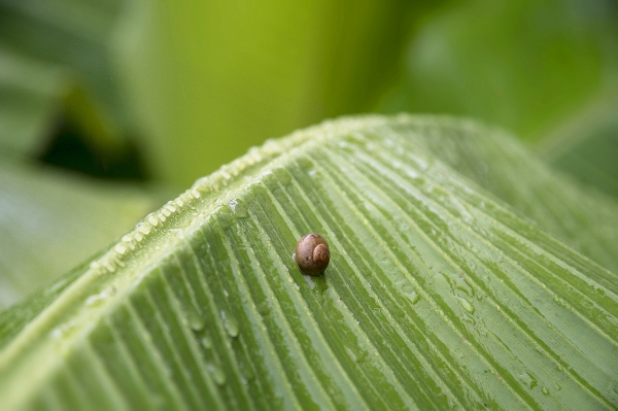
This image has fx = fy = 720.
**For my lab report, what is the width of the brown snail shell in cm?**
1.2

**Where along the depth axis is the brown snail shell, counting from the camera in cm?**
24.2

